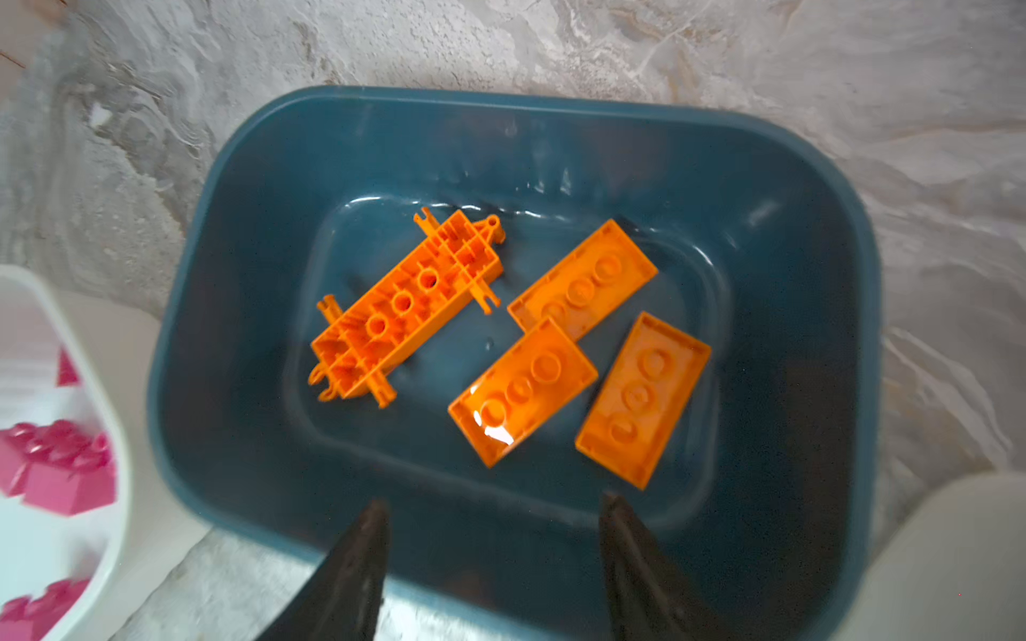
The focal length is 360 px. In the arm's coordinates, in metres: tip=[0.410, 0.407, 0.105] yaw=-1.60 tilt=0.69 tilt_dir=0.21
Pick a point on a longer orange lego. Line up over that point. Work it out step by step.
Longer orange lego: pixel (650, 383)
Spot straight below the gripper: (516, 462)
Error right in the picture ≈ 0.060 m
Error up in the picture ≈ 0.034 m
Picture right, in the arm's axes = (cos(yaw), sin(yaw)) = (cos(-1.60), sin(-1.60)) = (-0.029, -1.000)
Picture up, in the arm's axes = (-sin(yaw), cos(yaw)) = (1.000, -0.029)
Move = error right * picture right + error up * picture up = 0.060 * (-0.029, -1.000) + 0.034 * (1.000, -0.029) = (0.032, -0.061) m
New position = tip + move = (0.410, 0.407) + (0.032, -0.061) = (0.442, 0.346) m
Length of the move = sqrt(0.032^2 + (-0.061)^2) = 0.069 m
Lined up before moving (within 0.02 m)? 0.069 >= 0.02, so no
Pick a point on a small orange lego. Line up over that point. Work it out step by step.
Small orange lego: pixel (543, 372)
Spot straight below the gripper: (516, 462)
Error right in the picture ≈ 0.014 m
Error up in the picture ≈ 0.038 m
Picture right, in the arm's axes = (cos(yaw), sin(yaw)) = (cos(-1.60), sin(-1.60)) = (-0.029, -1.000)
Picture up, in the arm's axes = (-sin(yaw), cos(yaw)) = (1.000, -0.029)
Move = error right * picture right + error up * picture up = 0.014 * (-0.029, -1.000) + 0.038 * (1.000, -0.029) = (0.038, -0.015) m
New position = tip + move = (0.410, 0.407) + (0.038, -0.015) = (0.448, 0.392) m
Length of the move = sqrt(0.038^2 + (-0.015)^2) = 0.041 m
Lined up before moving (within 0.02 m)? 0.041 >= 0.02, so no
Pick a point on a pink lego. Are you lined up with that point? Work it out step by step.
Pink lego: pixel (69, 484)
Spot straight below the gripper: (516, 462)
Error right in the picture ≈ -0.223 m
Error up in the picture ≈ -0.012 m
Picture right, in the arm's axes = (cos(yaw), sin(yaw)) = (cos(-1.60), sin(-1.60)) = (-0.029, -1.000)
Picture up, in the arm's axes = (-sin(yaw), cos(yaw)) = (1.000, -0.029)
Move = error right * picture right + error up * picture up = -0.223 * (-0.029, -1.000) + (-0.012) * (1.000, -0.029) = (-0.006, 0.223) m
New position = tip + move = (0.410, 0.407) + (-0.006, 0.223) = (0.404, 0.630) m
Length of the move = sqrt((-0.006)^2 + 0.223^2) = 0.223 m
Lined up (within 0.02 m)? 0.223 >= 0.02, so no
